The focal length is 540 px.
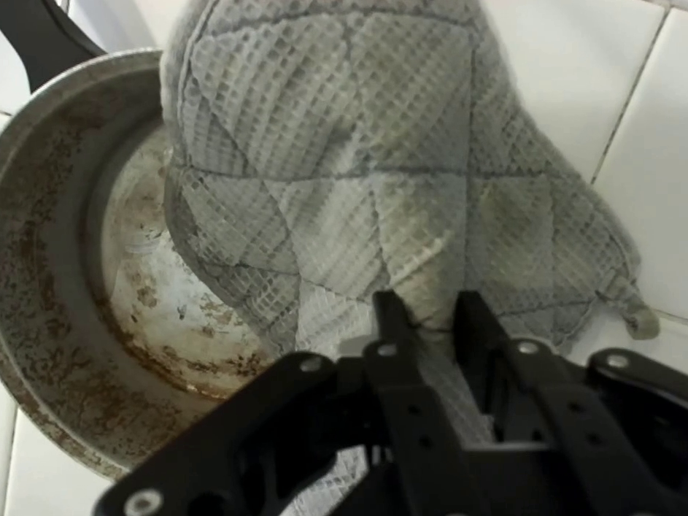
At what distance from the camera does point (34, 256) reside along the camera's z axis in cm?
20.7

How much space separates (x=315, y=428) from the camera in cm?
11.8

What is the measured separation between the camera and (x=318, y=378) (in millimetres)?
115

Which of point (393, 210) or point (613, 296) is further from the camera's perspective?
point (613, 296)

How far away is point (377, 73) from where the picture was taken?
0.482ft

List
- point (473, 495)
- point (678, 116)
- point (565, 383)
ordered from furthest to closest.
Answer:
point (678, 116) → point (565, 383) → point (473, 495)

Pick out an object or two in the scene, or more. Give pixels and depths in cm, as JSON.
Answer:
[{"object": "pot", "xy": [45, 302], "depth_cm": 21.4}]

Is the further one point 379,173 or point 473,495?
point 379,173

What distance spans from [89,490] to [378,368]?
0.230 meters

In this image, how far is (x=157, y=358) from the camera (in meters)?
0.241

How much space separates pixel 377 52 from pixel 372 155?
0.028m

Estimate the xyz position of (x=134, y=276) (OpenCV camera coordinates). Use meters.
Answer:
(-0.092, 0.008, 0.233)

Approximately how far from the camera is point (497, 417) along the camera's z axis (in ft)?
0.431

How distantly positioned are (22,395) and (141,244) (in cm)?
7.4

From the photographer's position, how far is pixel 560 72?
20.7 centimetres

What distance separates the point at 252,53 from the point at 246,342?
5.17 inches

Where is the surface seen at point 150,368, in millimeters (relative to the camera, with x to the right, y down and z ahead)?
(-88, 50, 241)

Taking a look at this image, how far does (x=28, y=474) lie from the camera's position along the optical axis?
276mm
